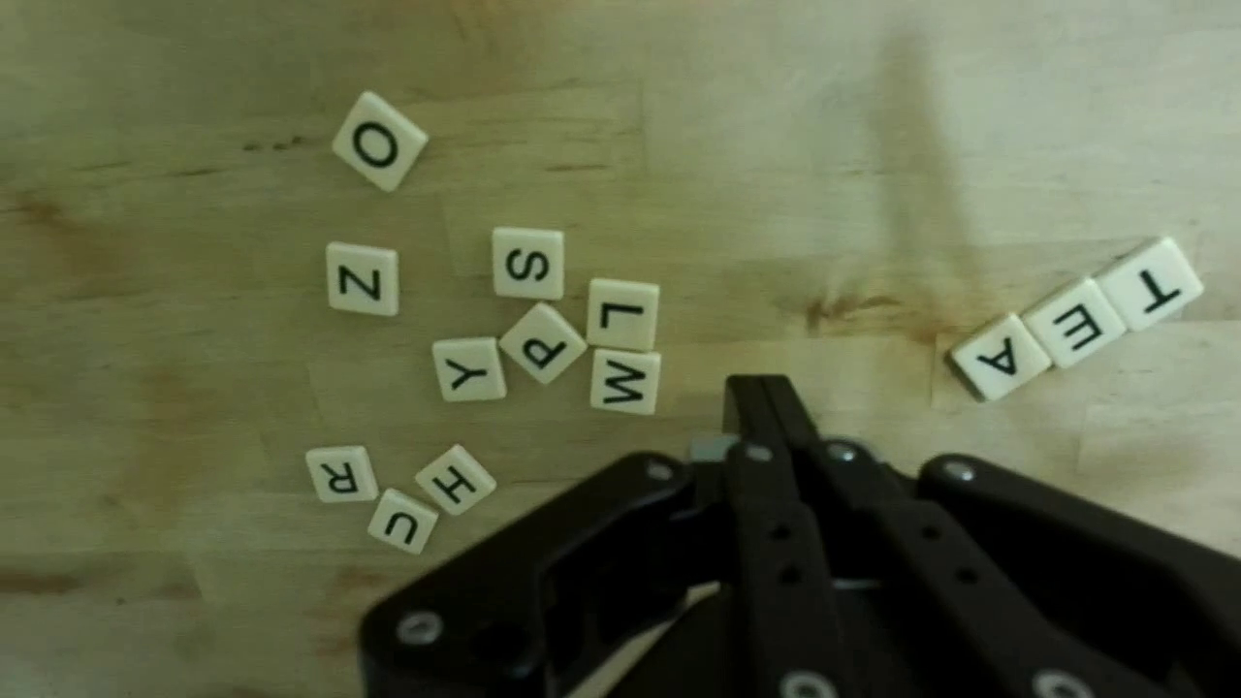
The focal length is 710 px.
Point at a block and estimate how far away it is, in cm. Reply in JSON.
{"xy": [381, 142], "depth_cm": 18.0}
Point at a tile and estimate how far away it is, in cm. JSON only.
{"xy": [545, 345], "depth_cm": 19.9}
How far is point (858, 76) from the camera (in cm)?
16.8
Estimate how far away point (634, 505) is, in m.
0.110
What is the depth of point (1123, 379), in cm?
19.2
